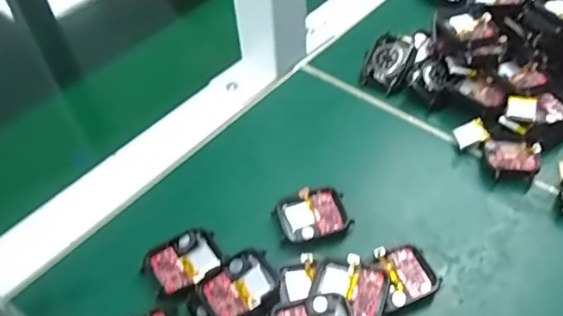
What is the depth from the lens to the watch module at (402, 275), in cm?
30.7
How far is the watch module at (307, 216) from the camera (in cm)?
33.4
